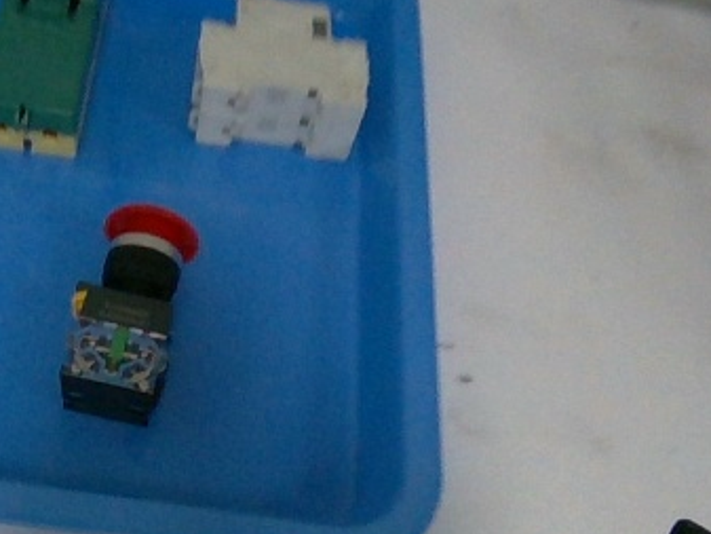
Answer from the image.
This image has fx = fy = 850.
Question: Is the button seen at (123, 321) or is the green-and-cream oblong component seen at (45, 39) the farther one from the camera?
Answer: the green-and-cream oblong component

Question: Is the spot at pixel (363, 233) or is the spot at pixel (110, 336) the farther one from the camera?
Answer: the spot at pixel (363, 233)

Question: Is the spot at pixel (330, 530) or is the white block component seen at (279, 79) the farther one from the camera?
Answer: the white block component seen at (279, 79)

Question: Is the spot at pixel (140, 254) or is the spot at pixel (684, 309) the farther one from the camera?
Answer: the spot at pixel (684, 309)

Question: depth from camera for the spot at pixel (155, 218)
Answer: 0.314 meters

